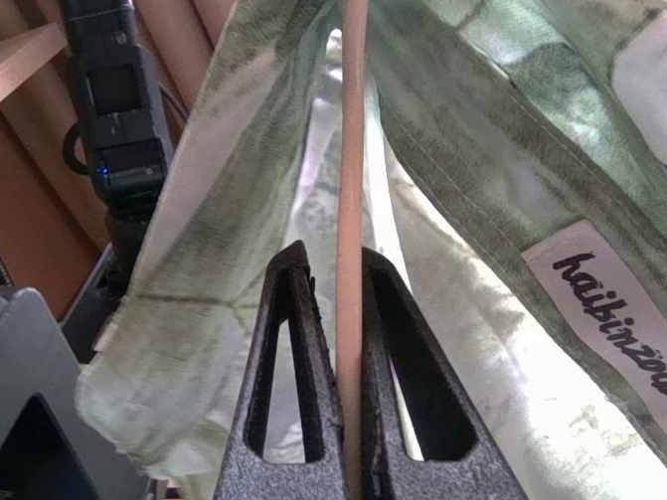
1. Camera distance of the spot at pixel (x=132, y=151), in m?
0.578m
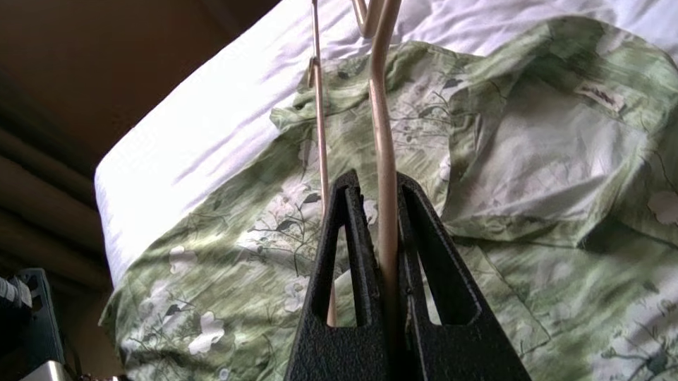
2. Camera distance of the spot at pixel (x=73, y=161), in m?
1.582m
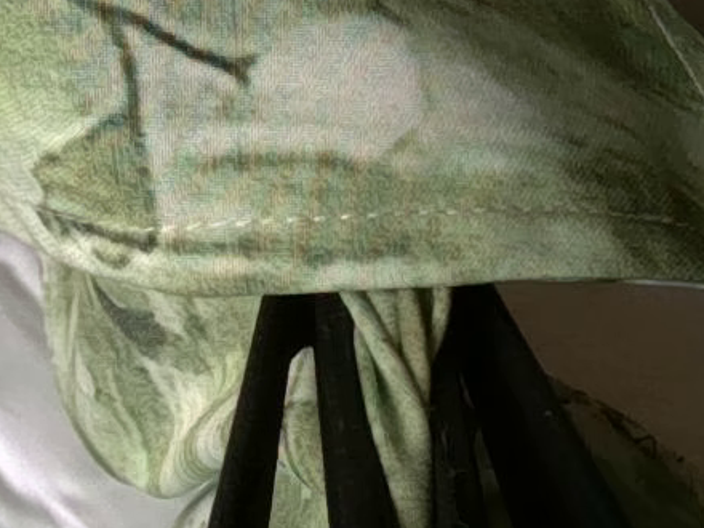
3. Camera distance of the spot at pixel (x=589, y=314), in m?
0.560m
